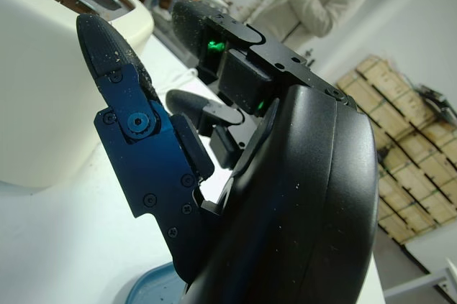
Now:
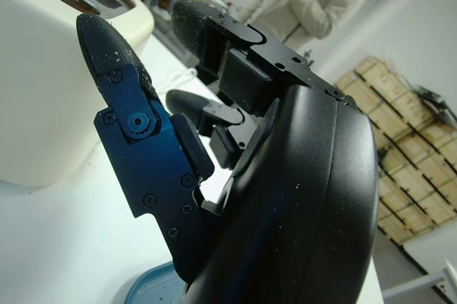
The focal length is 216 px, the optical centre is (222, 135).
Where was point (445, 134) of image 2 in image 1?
[447, 133]
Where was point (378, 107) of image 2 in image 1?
[380, 106]
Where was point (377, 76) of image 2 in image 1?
[378, 75]
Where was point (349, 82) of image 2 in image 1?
[350, 81]
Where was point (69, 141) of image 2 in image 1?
[69, 142]
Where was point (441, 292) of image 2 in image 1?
[443, 292]
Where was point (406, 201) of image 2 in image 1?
[408, 200]
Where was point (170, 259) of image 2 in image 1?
[170, 260]
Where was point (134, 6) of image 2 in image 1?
[133, 7]
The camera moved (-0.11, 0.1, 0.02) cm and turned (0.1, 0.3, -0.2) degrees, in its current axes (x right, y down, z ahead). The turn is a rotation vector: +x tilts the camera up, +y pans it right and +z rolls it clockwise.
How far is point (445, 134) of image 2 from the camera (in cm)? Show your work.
In image 1: (447, 133)
Lens distortion: too large to triangulate
Estimated depth ≈ 209.4 cm
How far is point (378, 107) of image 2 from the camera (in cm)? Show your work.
In image 1: (380, 106)
Lens distortion: small
Without the rotation = (380, 106) rotated by (-0.1, -0.3, 0.2) degrees = (378, 107)
Shift in x = 378 - 378 = 0 px, too small to triangulate
Estimated depth ≈ 236.8 cm
